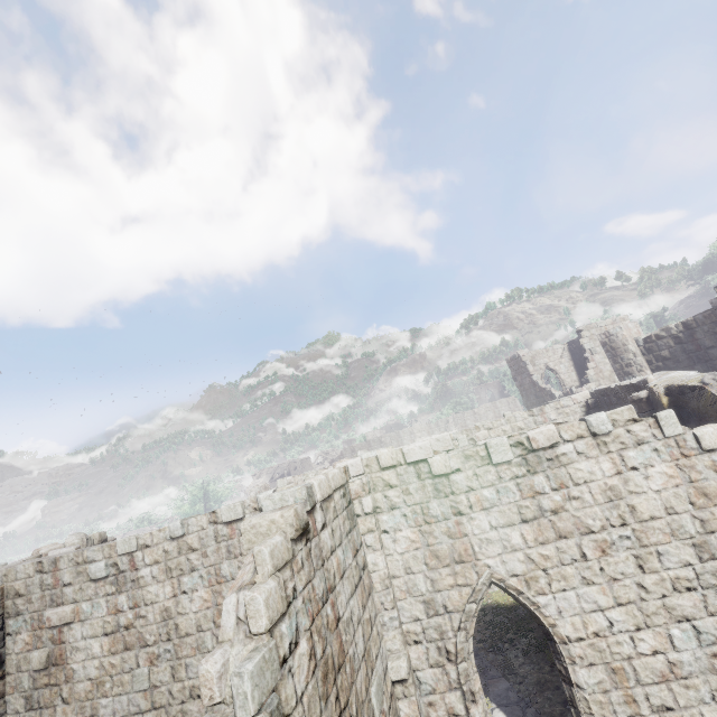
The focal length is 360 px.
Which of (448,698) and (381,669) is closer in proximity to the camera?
(381,669)

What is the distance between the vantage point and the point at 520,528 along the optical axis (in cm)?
705

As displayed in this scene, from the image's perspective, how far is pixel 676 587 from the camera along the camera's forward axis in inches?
251

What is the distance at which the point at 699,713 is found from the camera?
6.05 m

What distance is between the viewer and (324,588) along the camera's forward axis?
5160mm

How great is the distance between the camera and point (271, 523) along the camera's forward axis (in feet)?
15.9

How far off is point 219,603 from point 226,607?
5153 millimetres

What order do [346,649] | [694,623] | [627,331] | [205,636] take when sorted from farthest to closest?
1. [627,331]
2. [205,636]
3. [694,623]
4. [346,649]

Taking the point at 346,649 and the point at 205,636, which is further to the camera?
the point at 205,636

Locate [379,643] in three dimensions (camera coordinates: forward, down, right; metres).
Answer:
(6.61, 5.26, 0.38)

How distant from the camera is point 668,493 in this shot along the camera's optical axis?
664 cm

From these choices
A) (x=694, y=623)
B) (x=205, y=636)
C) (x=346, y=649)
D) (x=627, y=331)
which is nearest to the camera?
(x=346, y=649)

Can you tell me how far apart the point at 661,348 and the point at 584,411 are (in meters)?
4.53

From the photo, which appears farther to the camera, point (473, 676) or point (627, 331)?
point (627, 331)

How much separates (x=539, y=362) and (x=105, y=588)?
97.0 feet

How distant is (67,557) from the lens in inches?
360

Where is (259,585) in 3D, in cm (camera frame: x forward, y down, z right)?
(396, 251, -110)

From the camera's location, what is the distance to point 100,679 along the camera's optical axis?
8.35 m

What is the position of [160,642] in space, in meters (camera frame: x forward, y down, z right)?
(8.26, 6.54, -4.55)

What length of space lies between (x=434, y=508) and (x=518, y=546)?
170 cm

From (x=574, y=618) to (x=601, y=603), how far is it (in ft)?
1.86

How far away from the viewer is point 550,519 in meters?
6.97

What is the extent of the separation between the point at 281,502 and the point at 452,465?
377 centimetres
